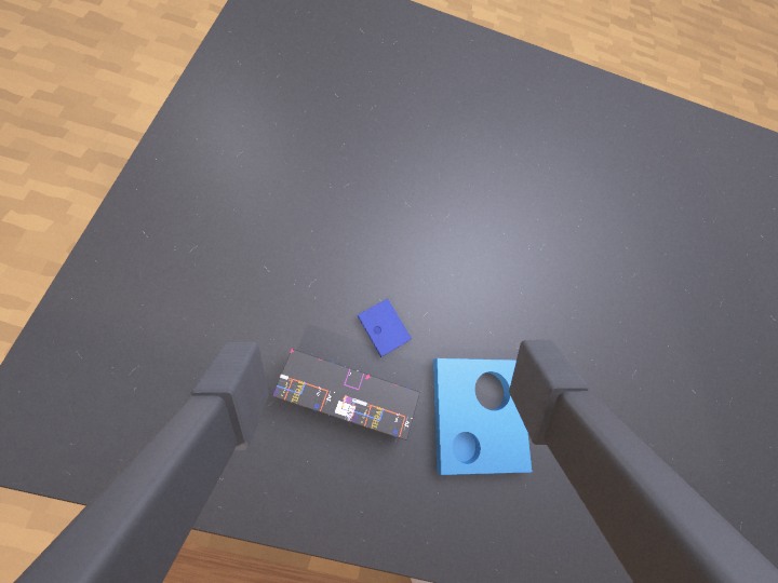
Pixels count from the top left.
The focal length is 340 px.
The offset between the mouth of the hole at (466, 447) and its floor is 15 millimetres.
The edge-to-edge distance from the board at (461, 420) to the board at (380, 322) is 39 millimetres.
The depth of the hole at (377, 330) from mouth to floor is 4 millimetres.
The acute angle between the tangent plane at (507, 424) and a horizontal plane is 0 degrees.
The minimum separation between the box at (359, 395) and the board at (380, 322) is 29 millimetres.
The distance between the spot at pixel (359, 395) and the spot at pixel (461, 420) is 133 millimetres.
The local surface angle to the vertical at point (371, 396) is 90 degrees.
